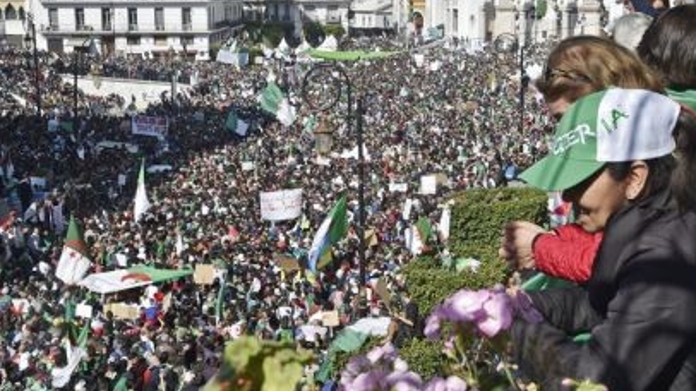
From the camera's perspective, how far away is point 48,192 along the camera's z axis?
2531cm

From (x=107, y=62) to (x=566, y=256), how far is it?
5894 cm

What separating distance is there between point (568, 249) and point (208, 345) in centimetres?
1064

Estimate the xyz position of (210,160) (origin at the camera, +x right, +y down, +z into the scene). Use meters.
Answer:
(-3.83, -0.98, 28.64)

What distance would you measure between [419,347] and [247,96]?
38.9 metres

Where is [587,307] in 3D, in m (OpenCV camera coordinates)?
(0.64, 0.30, 2.71)

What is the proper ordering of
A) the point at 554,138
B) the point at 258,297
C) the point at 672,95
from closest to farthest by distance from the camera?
1. the point at 554,138
2. the point at 672,95
3. the point at 258,297

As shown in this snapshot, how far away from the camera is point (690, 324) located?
6.96ft

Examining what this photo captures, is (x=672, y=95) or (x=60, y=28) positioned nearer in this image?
(x=672, y=95)

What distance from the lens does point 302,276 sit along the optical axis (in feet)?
54.1

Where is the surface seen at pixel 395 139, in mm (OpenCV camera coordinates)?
(1397, -1649, 30339)

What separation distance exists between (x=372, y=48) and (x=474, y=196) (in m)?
58.0

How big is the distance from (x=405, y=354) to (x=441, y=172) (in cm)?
1612

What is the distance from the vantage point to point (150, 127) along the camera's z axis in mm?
28692

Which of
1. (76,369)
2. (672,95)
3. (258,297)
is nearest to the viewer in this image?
(672,95)

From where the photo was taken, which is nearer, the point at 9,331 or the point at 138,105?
the point at 9,331

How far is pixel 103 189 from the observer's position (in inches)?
989

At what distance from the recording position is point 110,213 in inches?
891

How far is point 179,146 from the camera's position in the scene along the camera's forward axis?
32295 mm

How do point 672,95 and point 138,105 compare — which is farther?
point 138,105

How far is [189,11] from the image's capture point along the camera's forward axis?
73.2 meters

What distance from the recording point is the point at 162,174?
27074 mm

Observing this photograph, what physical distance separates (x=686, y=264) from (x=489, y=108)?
3480 cm
